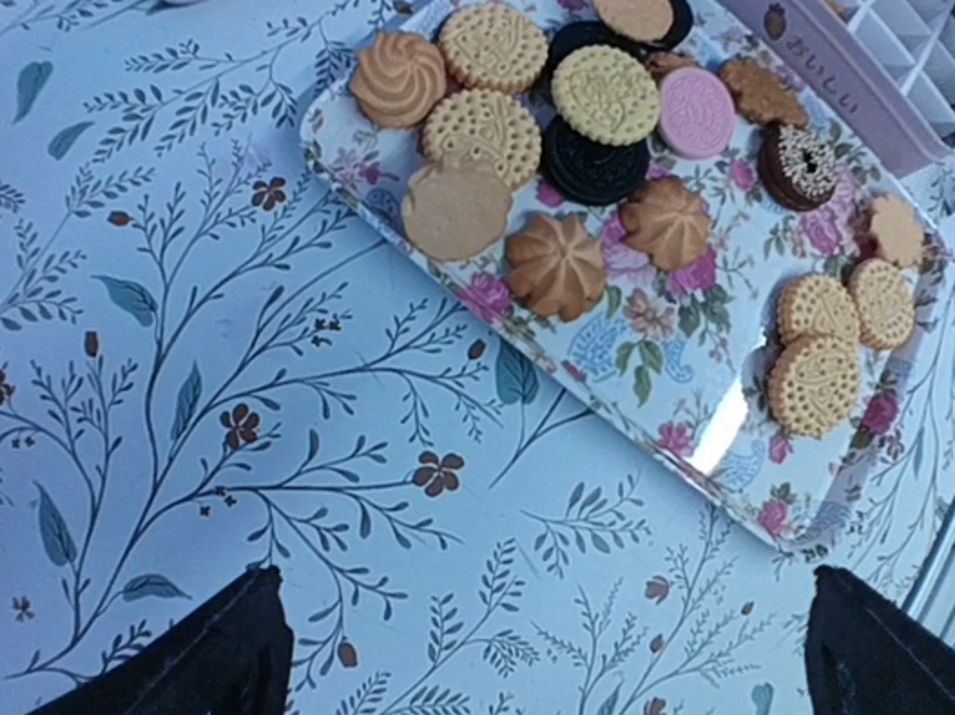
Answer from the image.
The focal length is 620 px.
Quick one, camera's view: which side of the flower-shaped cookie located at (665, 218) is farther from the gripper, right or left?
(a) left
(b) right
(b)
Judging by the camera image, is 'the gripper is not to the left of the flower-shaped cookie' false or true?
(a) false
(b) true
(a)
